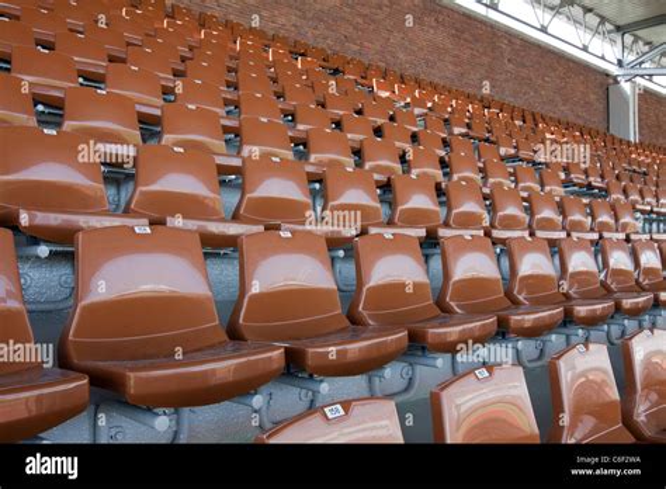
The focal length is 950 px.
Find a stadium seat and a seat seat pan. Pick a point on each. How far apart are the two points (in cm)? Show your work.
Stadium seat: at (165, 325), depth ≈ 218.9 cm
Seat seat pan: at (190, 375), depth ≈ 187.4 cm
Offset across the image ≈ 12.9 cm
Depth offset = 218.9 − 187.4 = 31.5 cm
Total distance = √(offset across the image² + depth offset²) = √(12.9² + 31.5²) = 34.0 cm
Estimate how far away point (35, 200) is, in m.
2.524
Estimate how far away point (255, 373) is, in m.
2.000
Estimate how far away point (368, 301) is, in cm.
271.5
